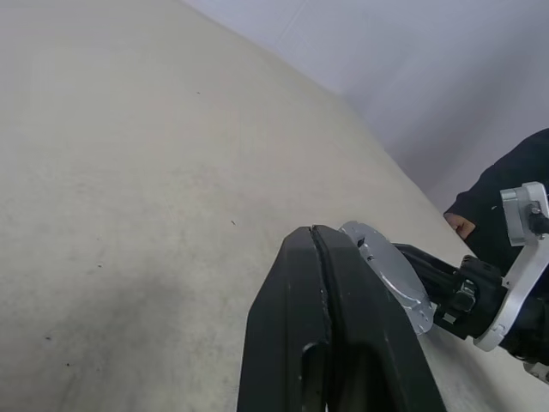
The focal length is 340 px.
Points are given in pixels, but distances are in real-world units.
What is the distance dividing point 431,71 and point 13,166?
0.918m

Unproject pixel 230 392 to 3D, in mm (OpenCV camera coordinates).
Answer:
(-19, 79, 142)

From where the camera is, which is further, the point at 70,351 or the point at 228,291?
the point at 228,291

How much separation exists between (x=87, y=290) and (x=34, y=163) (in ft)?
0.239

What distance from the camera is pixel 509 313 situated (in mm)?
231

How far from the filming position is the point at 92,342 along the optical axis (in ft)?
0.405

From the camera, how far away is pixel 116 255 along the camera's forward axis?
0.506 feet

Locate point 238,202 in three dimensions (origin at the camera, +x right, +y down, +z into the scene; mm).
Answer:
(-26, -4, 241)

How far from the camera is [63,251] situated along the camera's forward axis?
141mm

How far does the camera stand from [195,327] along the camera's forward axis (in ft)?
0.501

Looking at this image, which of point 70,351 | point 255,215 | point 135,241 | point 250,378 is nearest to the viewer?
point 250,378

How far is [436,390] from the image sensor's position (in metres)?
0.053

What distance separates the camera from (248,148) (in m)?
0.308

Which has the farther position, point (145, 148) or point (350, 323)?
point (145, 148)

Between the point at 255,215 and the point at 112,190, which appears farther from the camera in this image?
the point at 255,215

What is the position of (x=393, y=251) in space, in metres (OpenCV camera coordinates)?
(0.090, 0.033, 0.259)

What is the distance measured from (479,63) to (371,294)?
1010 mm

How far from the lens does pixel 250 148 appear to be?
0.311 meters

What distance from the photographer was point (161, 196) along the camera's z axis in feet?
0.651

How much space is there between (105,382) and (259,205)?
0.158 m

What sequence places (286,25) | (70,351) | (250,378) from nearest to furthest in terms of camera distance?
1. (250,378)
2. (70,351)
3. (286,25)

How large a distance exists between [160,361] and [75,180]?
0.100m

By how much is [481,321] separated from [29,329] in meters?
0.265
